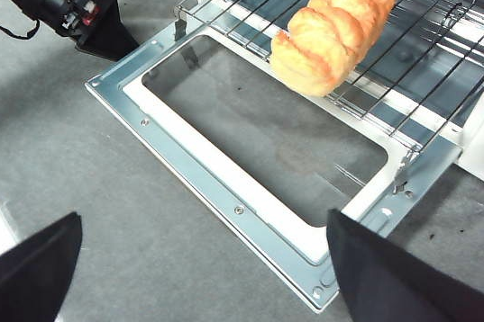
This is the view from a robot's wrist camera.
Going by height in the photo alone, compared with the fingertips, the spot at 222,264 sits lower.
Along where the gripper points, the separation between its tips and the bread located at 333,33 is 18.0 cm.
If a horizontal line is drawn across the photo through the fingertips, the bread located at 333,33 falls above it.
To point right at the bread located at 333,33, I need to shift 8.8 cm right and 3.0 cm up.
